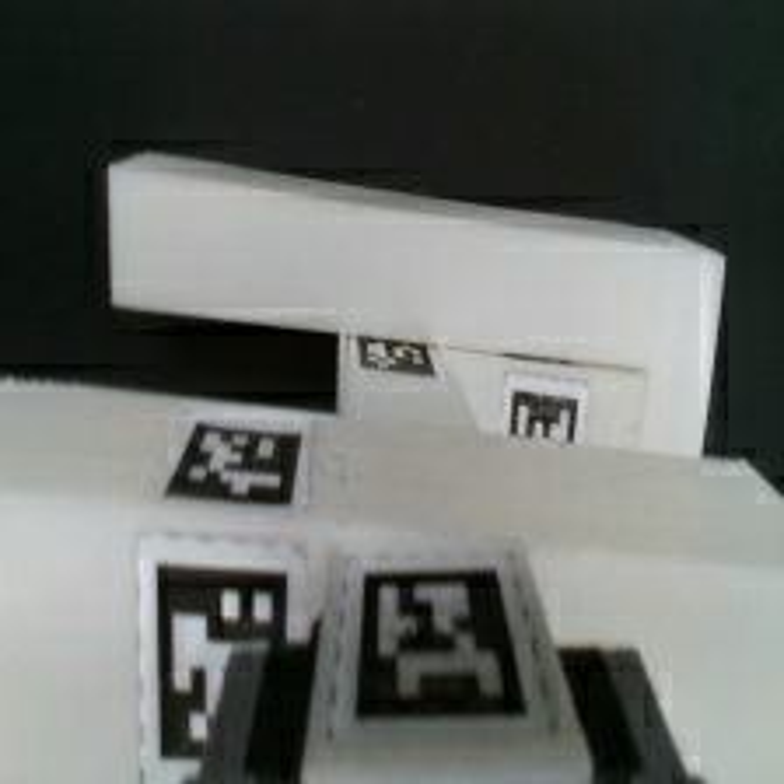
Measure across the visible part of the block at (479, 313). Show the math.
Actual size: about 16.9 cm
Edge pixels: (114, 257), (712, 349)
Apparent size = sqrt((712 - 114)^2 + (349 - 257)^2) = 605 px
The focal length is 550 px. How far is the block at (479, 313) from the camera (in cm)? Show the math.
Depth = focal length * actual size / apparent size = 550 * 16.9 / 605 = 15.4 cm
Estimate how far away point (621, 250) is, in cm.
16.0
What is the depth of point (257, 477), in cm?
9.4
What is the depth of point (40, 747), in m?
0.09
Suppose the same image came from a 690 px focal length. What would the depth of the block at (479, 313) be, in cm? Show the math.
Depth = focal length * actual size / apparent size = 690 * 16.9 / 605 = 19.3 cm
